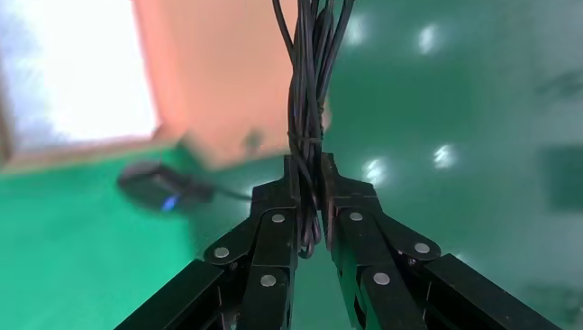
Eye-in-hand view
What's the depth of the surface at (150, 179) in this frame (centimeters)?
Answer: 50.1 cm
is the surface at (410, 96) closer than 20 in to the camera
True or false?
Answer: false
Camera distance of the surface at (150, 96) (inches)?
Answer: 20.3 in
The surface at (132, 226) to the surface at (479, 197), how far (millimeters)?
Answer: 818 mm
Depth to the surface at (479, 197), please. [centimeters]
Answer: 97.0 cm
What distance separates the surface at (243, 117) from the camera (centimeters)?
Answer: 55.6 cm
